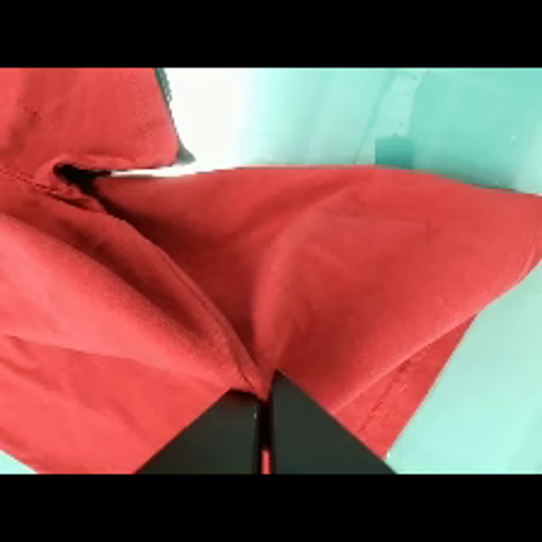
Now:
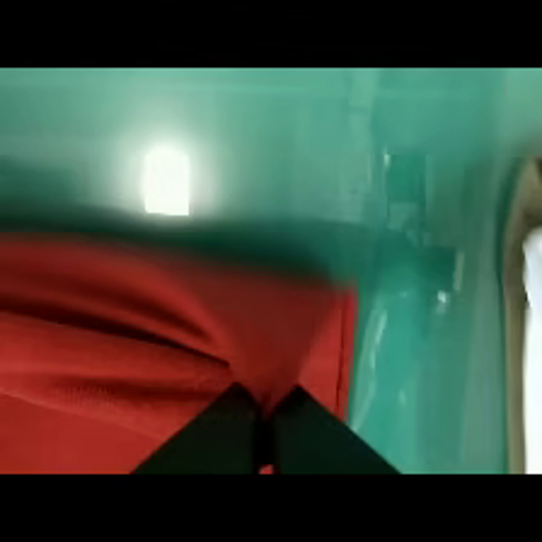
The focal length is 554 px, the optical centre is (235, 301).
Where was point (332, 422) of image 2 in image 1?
on the gripper
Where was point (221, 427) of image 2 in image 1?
on the gripper
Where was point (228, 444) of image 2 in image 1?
on the gripper
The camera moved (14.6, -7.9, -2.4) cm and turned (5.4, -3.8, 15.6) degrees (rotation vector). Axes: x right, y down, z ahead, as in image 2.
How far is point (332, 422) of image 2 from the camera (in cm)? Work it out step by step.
Same point in image 1: it moves with the camera, so can't triangulate
Estimated depth ≈ 12.6 cm
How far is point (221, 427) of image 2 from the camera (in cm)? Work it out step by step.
Same point in image 1: it moves with the camera, so can't triangulate
Estimated depth ≈ 12.3 cm
